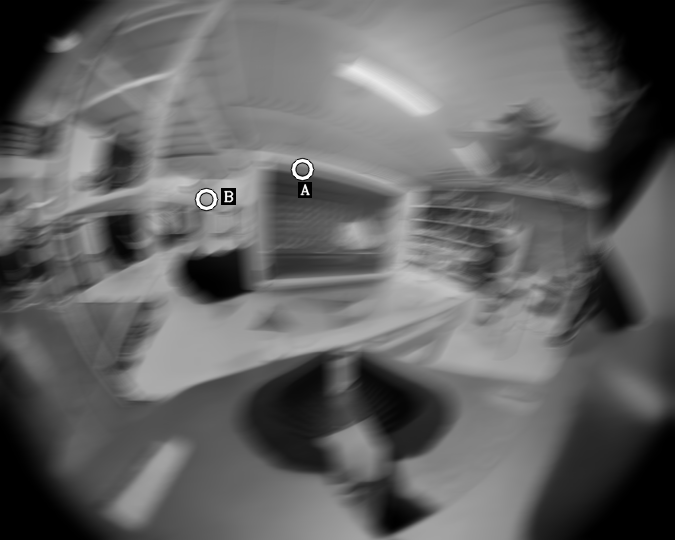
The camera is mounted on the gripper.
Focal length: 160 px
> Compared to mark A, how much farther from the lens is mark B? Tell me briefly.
Mark B sits 16.6 in further back.
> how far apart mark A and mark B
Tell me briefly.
Roughly 31.9 in in a straight line.
